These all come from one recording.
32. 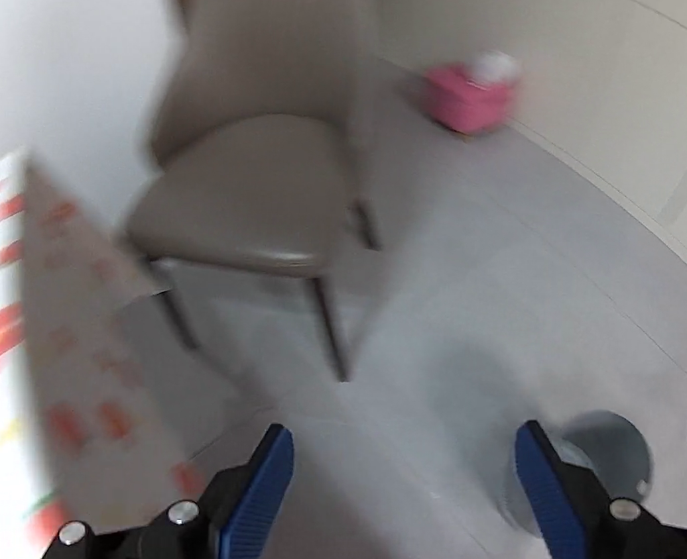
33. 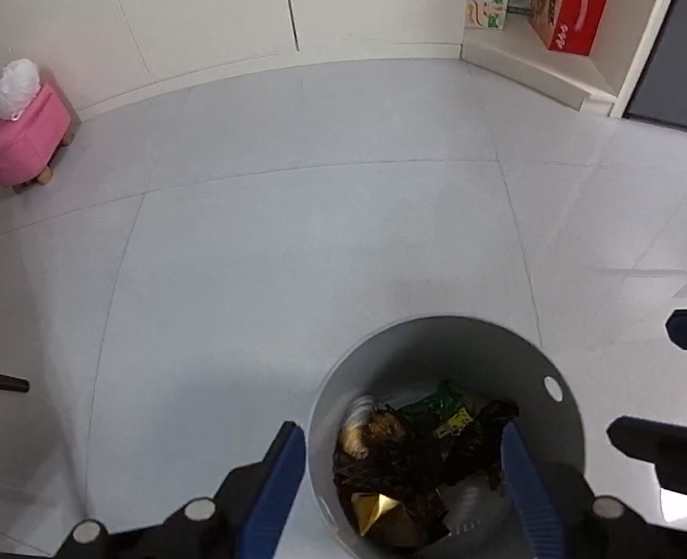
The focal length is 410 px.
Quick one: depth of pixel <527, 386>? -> Roughly 346 millimetres.
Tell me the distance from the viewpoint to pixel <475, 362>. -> Roughly 397 millimetres.
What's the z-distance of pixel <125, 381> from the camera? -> Roughly 636 millimetres.
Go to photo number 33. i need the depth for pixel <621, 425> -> Roughly 96 millimetres.
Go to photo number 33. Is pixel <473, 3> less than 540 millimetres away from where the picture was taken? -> Nope.
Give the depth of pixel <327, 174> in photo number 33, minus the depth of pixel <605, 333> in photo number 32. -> -176 millimetres.
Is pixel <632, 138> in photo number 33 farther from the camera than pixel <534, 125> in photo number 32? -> Nope.
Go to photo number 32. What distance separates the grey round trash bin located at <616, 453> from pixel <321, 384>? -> Roughly 694 millimetres.
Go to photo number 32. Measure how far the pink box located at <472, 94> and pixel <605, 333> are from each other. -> Roughly 950 millimetres.
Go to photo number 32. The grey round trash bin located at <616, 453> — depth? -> Roughly 637 millimetres.
